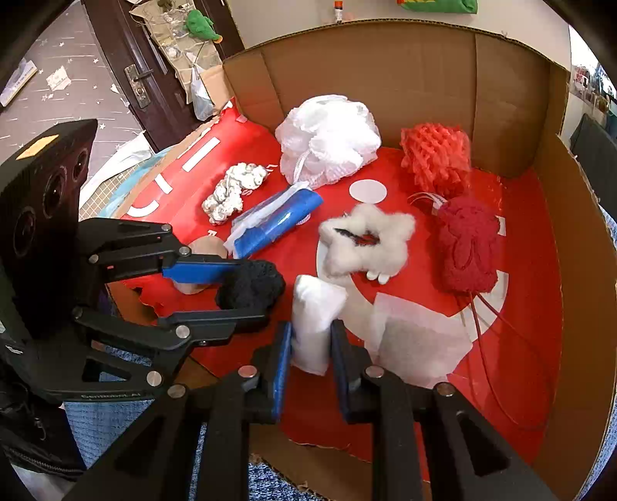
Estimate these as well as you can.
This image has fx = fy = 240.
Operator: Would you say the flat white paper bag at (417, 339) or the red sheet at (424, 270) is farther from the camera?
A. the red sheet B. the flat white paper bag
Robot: A
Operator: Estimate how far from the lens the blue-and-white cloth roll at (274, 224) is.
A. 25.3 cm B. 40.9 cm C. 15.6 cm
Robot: C
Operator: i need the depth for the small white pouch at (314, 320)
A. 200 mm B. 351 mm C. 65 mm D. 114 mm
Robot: D
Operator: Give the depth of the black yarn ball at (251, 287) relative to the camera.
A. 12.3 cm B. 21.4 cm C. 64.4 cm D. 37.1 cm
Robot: A
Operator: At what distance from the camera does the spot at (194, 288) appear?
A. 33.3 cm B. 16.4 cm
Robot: B
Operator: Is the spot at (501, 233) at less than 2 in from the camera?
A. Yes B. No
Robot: B
